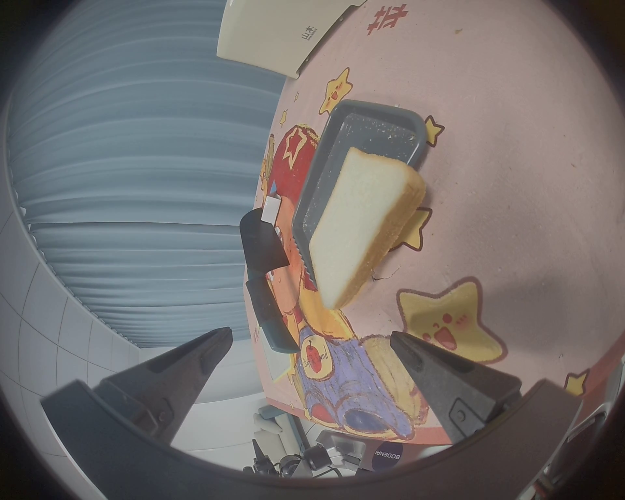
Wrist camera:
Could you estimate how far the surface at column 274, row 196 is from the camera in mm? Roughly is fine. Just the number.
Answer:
303
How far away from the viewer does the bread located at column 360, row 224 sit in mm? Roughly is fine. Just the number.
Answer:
83
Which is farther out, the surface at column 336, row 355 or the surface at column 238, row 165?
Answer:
surface at column 238, row 165
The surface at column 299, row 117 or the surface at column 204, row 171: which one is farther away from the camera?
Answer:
surface at column 204, row 171
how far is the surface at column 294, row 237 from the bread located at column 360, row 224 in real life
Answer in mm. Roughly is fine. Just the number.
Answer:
127
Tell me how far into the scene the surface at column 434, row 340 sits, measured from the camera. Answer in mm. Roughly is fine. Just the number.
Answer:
74
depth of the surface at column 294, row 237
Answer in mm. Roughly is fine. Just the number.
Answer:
201
